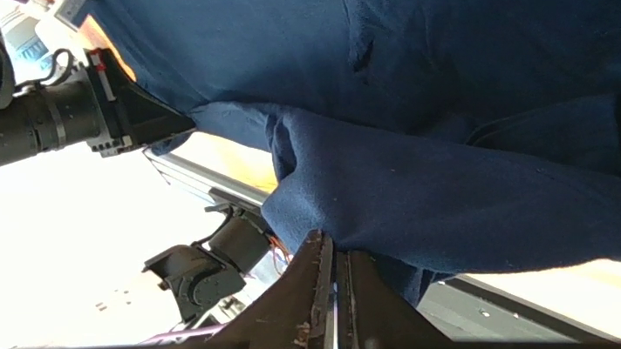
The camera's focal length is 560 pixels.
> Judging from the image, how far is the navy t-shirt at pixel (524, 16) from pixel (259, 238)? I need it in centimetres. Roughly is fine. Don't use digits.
fifty-four centimetres
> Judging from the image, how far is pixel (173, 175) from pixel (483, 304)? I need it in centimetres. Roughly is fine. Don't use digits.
sixty centimetres
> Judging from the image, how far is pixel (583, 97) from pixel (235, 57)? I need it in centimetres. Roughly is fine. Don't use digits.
twenty-eight centimetres
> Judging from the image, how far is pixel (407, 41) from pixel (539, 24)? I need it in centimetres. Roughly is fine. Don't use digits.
seven centimetres
